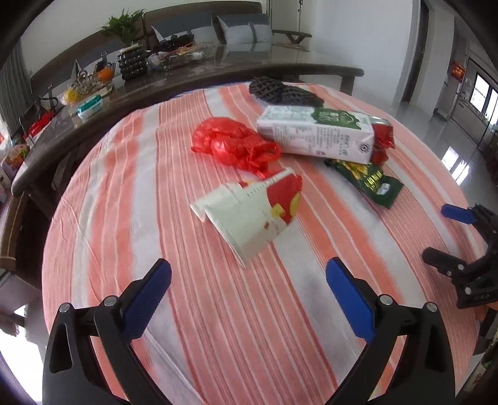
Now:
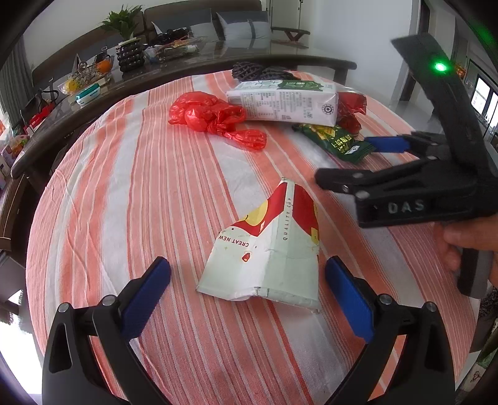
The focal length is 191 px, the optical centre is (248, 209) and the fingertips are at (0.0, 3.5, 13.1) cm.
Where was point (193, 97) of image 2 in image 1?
[220, 124]
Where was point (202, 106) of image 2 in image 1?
[232, 138]
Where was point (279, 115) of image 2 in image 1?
[313, 150]
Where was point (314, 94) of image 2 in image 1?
[353, 132]
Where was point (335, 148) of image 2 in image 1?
[368, 188]
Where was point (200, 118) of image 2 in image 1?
[230, 152]
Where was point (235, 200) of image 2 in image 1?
[278, 249]
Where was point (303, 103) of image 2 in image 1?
[340, 140]
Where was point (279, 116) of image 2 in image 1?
[314, 151]
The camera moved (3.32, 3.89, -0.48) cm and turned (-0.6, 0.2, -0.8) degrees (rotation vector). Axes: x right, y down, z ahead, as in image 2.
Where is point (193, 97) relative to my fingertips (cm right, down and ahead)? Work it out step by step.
Same point in image 1: (220, 124)
Lens distortion: too large to triangulate
Depth ~ 18.3 cm
Right of the camera ~ -6.3 cm
Down from the camera ~ -12.6 cm
From the fingertips = (right, down, depth) - fingertips = (-6.3, -12.6, 18.3) - (0.0, 3.5, 13.1) = (-6.3, -16.1, 5.2) cm
Is that point where the fingertips would close? no
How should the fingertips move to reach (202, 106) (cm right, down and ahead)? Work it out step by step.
Same point in image 1: (232, 138)
Lens distortion: too large to triangulate
Depth ~ 17.5 cm
Right of the camera ~ -4.9 cm
Down from the camera ~ -10.8 cm
From the fingertips = (right, down, depth) - fingertips = (-4.9, -10.8, 17.5) - (0.0, 3.5, 13.1) = (-4.9, -14.3, 4.4) cm
Is that point where the fingertips would close? no
